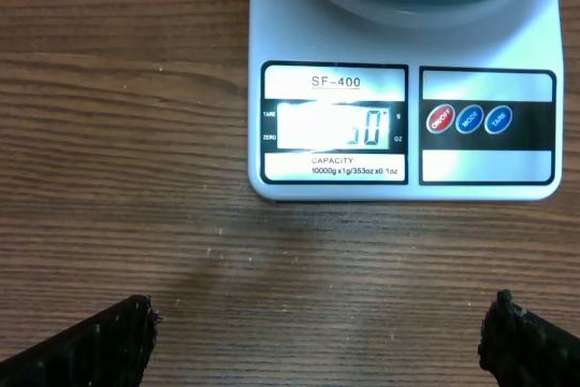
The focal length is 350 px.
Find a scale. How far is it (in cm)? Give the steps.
Pixel: (406, 87)
Endpoints: (249, 100), (562, 100)
Apparent span = 562 - 249 = 313 px
Actual span ≈ 15.0 cm
Depth = focal length × actual span / apparent span = 350 × 15.0 / 313 = 16.8 cm
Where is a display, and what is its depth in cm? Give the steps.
Pixel: (320, 125)
Endpoints: (277, 125), (389, 125)
Apparent span = 389 - 277 = 112 px
Actual span ≈ 5.2 cm
Depth = focal length × actual span / apparent span = 350 × 5.2 / 112 = 16.2 cm
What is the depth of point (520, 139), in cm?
16.7
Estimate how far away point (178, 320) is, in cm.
16.3
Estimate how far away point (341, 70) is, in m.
0.161
